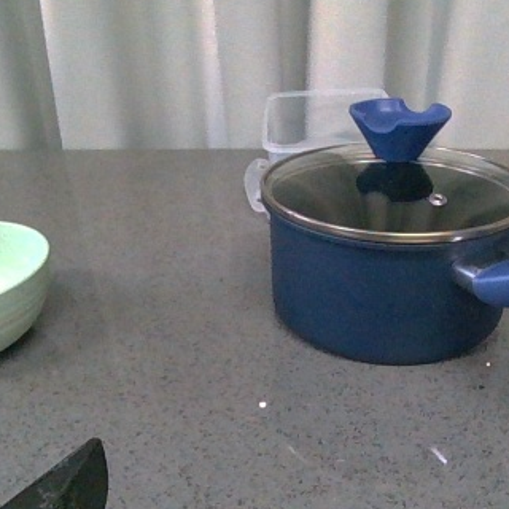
Q1. Must the end effector translate rightward to align with the navy pot at (x=392, y=285)? True or false?
A1. true

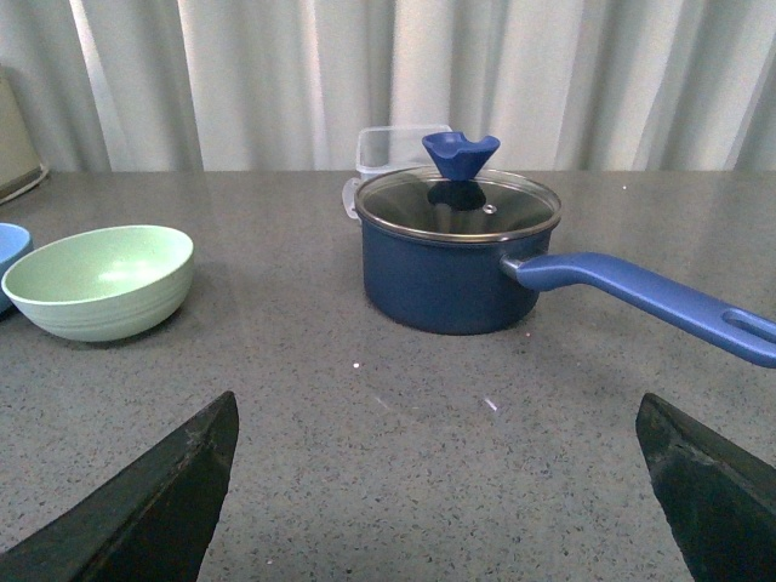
Q2. Must the end effector translate rightward to align with the navy pot at (x=449, y=273)? True or false?
A2. true

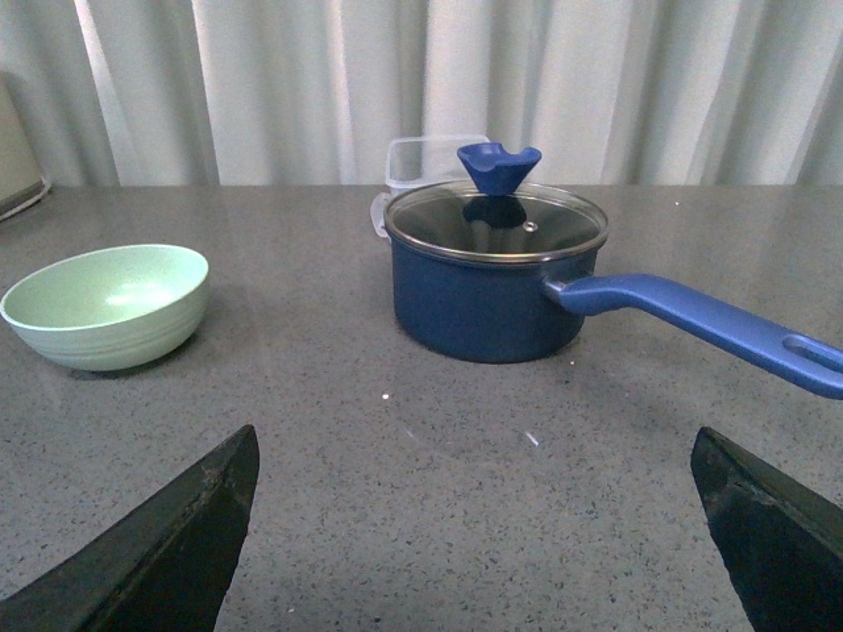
Q3. Must the end effector translate rightward to align with the navy saucepan at (x=494, y=282)? True or false?
A3. true

